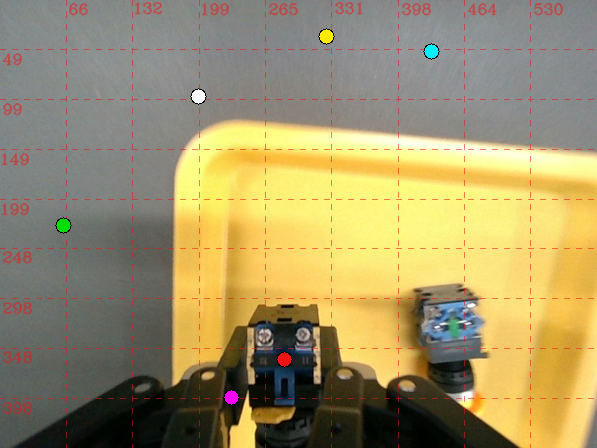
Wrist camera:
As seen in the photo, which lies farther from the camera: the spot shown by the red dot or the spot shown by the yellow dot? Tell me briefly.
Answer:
the spot shown by the yellow dot
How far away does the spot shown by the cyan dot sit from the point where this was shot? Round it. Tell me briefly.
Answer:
Maybe 22 centimetres.
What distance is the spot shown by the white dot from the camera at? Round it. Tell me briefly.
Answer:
Roughly 23 centimetres from the viewpoint.
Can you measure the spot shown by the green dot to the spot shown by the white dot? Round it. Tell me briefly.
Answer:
approx 13 centimetres
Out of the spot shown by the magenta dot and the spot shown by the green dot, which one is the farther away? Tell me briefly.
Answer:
That would be the spot shown by the green dot.
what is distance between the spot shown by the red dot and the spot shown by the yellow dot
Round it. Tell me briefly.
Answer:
Roughly 19 centimetres.
